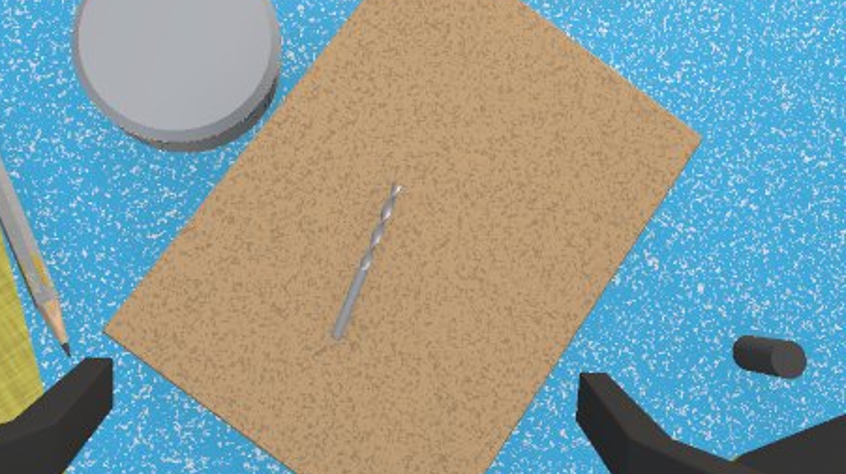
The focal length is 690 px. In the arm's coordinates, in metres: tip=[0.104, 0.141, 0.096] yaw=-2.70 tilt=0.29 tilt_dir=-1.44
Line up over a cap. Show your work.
Cap: at (770, 356)
Going straight down, the gripper lands at: (324, 345)
Error right in the picture ~ 0.197 m
Error up in the picture ~ -0.005 m
Picture right, in the arm's axes = (cos(yaw), sin(yaw)) = (cos(-2.70), sin(-2.70)) = (-0.904, -0.427)
Picture up, in the arm's axes = (-sin(yaw), cos(yaw)) = (0.427, -0.904)
Move = error right * picture right + error up * picture up = 0.197 * (-0.904, -0.427) + (-0.005) * (0.427, -0.904) = (-0.180, -0.080) m
Goal = tip + move = (0.104, 0.141) + (-0.180, -0.080) = (-0.076, 0.061) m
Length of the move = sqrt((-0.180)**2 + (-0.080)**2) = 0.197 m
Lined up already (within 0.02 m)? 0.197 >= 0.02, so no
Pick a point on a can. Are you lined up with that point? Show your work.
Can: at (179, 47)
Going straight down, the gripper lands at: (324, 345)
Error right in the picture ~ -0.063 m
Error up in the picture ~ 0.116 m
Picture right, in the arm's axes = (cos(yaw), sin(yaw)) = (cos(-2.70), sin(-2.70)) = (-0.904, -0.427)
Picture up, in the arm's axes = (-sin(yaw), cos(yaw)) = (0.427, -0.904)
Move = error right * picture right + error up * picture up = -0.063 * (-0.904, -0.427) + 0.116 * (0.427, -0.904) = (0.106, -0.078) m
Goal = tip + move = (0.104, 0.141) + (0.106, -0.078) = (0.210, 0.063) m
Length of the move = sqrt(0.106**2 + (-0.078)**2) = 0.132 m
Lined up (within 0.02 m)? 0.132 >= 0.02, so no
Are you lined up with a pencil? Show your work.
Pencil: at (6, 207)
Going straight down, the gripper lands at: (324, 345)
Error right in the picture ~ -0.134 m
Error up in the picture ~ 0.050 m
Picture right, in the arm's axes = (cos(yaw), sin(yaw)) = (cos(-2.70), sin(-2.70)) = (-0.904, -0.427)
Picture up, in the arm's axes = (-sin(yaw), cos(yaw)) = (0.427, -0.904)
Move = error right * picture right + error up * picture up = -0.134 * (-0.904, -0.427) + 0.050 * (0.427, -0.904) = (0.142, 0.012) m
Goal = tip + move = (0.104, 0.141) + (0.142, 0.012) = (0.246, 0.153) m
Length of the move = sqrt(0.142**2 + 0.012**2) = 0.143 m
Lined up (within 0.02 m)? 0.143 >= 0.02, so no
